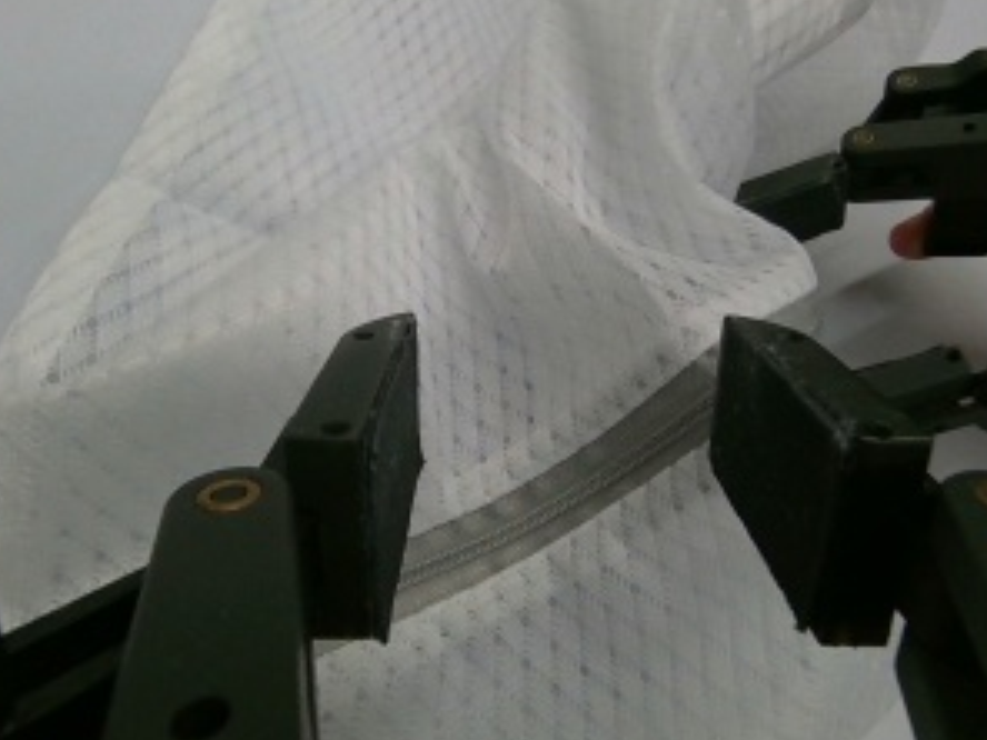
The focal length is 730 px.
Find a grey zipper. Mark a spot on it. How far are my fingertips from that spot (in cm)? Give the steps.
Where the fingertips would meet: at (561, 376), depth ≈ 11.2 cm
Grey zipper: at (541, 501), depth ≈ 12.8 cm
Forward = object depth - fingertip depth = 12.8 - 11.2 = 1.6 cm
Right of the fingertips ≈ -0.2 cm
Down from the fingertips ≈ 2.2 cm
Straight-line distance = √(forward² + right² + down²) = √(1.6² + (-0.2)² + 2.2²) = 2.7 cm
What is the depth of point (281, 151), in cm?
17.8
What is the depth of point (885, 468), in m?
0.071
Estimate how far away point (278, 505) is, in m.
0.069
